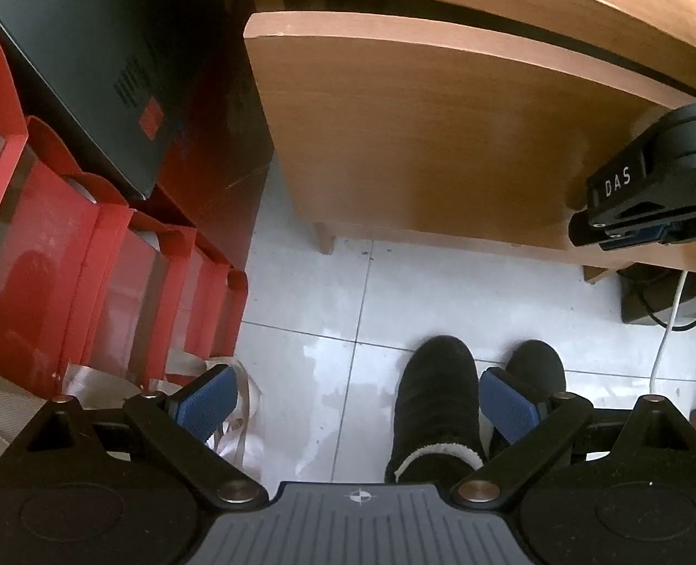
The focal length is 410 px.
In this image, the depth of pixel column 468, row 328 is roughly 0.522 m.
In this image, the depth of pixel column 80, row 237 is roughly 0.221 m.
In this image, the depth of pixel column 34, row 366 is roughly 0.186 m.
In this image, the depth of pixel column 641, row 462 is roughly 0.057 m.
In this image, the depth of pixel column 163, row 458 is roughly 0.070 m.
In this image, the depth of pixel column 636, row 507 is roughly 0.046 m.
